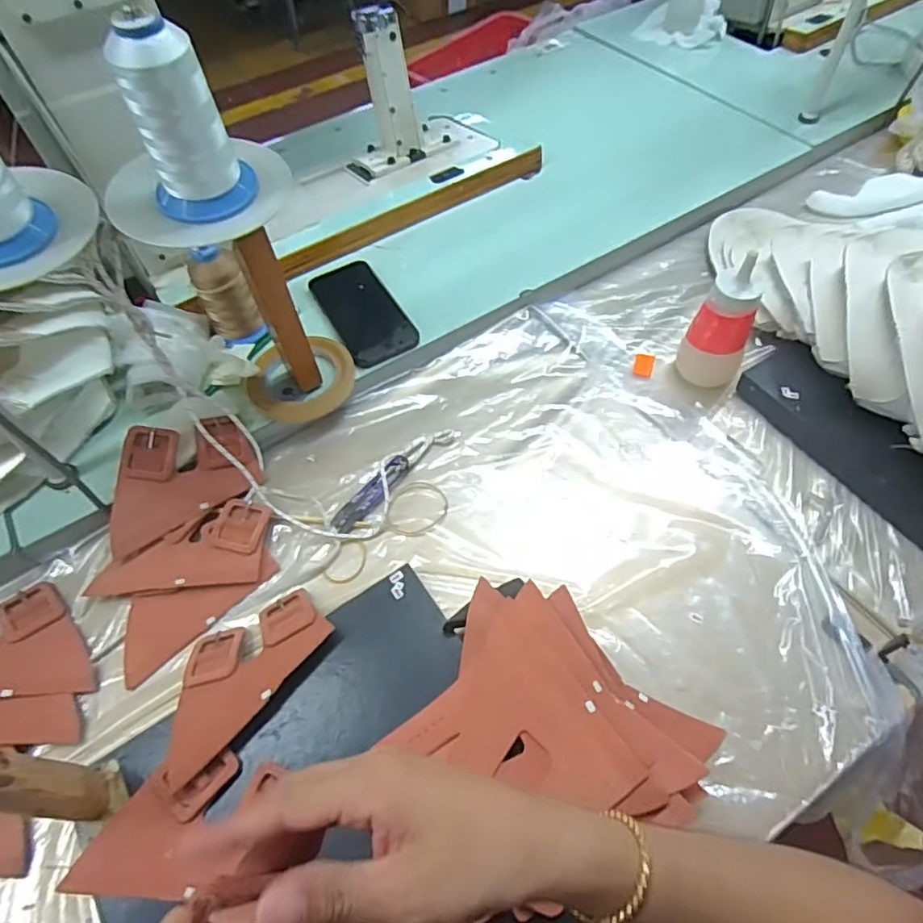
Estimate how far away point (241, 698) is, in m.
0.473
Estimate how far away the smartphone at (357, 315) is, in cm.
69.5
